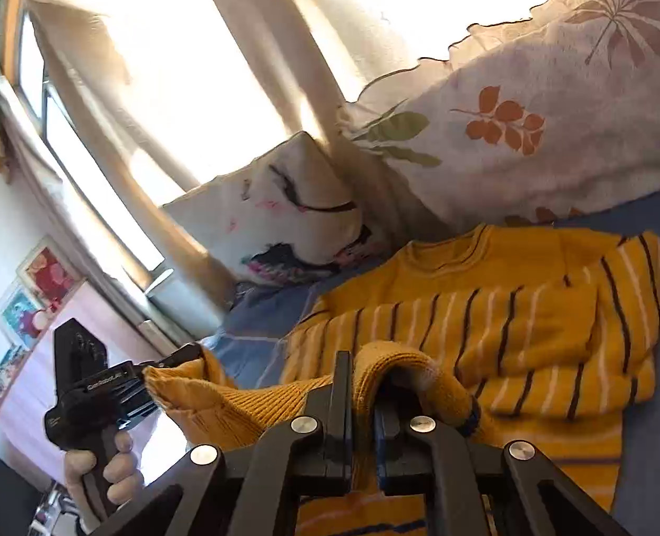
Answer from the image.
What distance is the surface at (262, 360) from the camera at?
Looks like 50.6 centimeters.
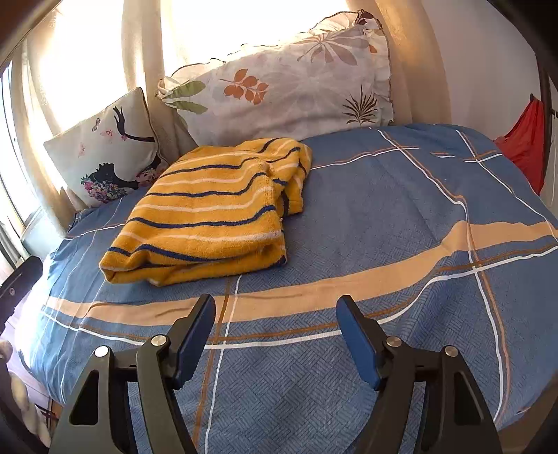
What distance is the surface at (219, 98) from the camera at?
Looks like 34.4 centimeters.
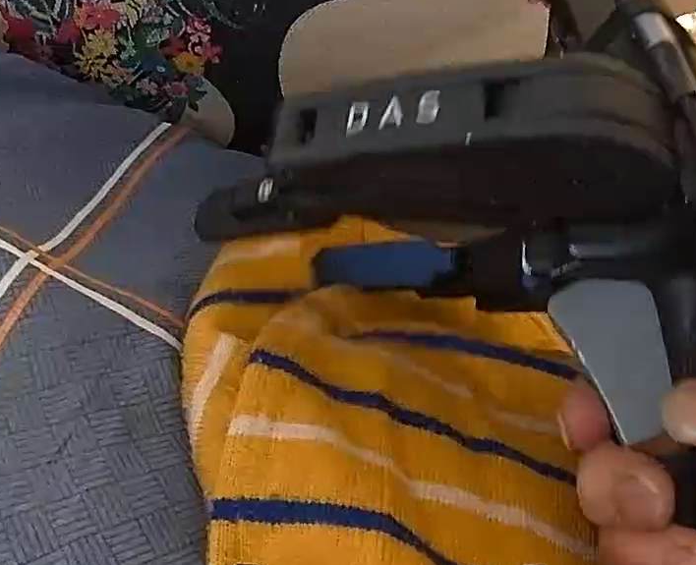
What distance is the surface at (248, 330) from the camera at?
Looks like 17.4 centimeters.
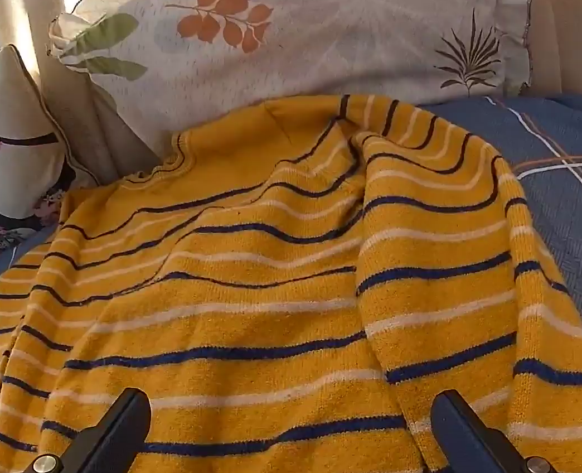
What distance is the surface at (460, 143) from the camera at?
Looks like 21.0 centimeters.
